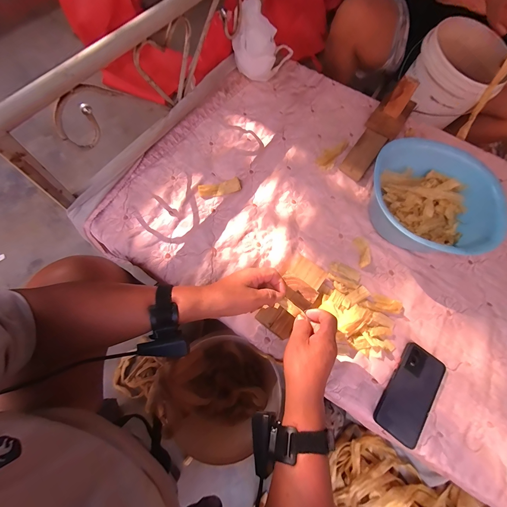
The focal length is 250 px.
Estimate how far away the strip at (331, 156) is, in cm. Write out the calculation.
Opposite edges: (345, 141), (321, 167)
Physical span parallel to the image plane: about 9.4 cm
Span in pixels = sqrt((345 - 321)^2 + (167 - 141)^2) = 35 px
Depth = focal length * physical span / span in pixels = 250 * 9.4 / 35 = 67.1 cm
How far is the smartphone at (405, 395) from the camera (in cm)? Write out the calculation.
Opposite edges: (431, 354), (391, 435)
Physical span parallel to the image plane: about 16.8 cm
Span in pixels = sqrt((431 - 391)^2 + (435 - 354)^2) = 90 px
Depth = focal length * physical span / span in pixels = 250 * 16.8 / 90 = 46.7 cm
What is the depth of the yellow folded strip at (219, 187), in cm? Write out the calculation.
Opposite edges: (198, 193), (240, 183)
Physical span parallel to the image plane: about 10.5 cm
Span in pixels = sqrt((240 - 198)^2 + (193 - 183)^2) = 43 px
Depth = focal length * physical span / span in pixels = 250 * 10.5 / 43 = 61.0 cm
